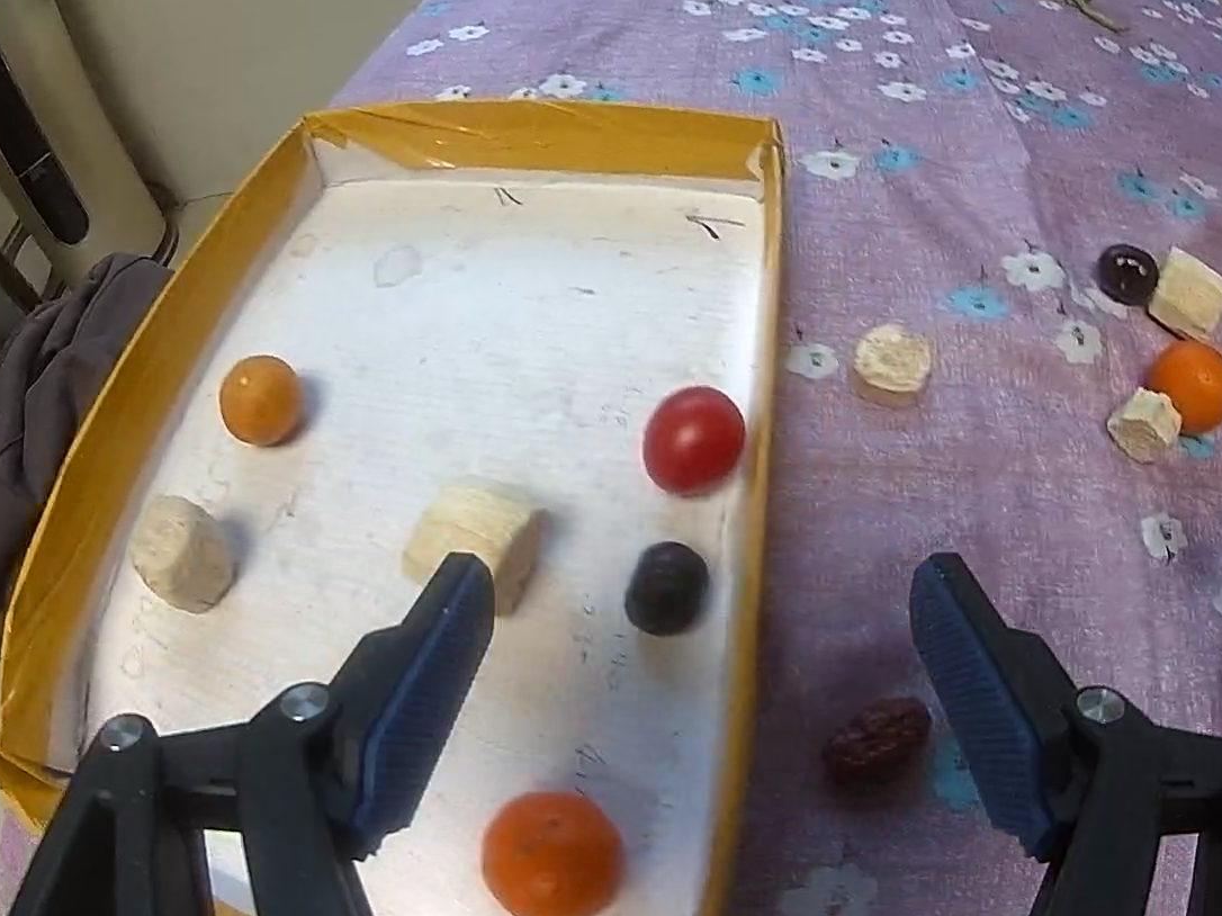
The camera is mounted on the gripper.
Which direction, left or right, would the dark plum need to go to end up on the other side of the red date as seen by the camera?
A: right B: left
A
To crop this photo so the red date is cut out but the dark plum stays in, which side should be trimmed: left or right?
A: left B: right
B
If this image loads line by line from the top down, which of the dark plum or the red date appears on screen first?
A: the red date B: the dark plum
B
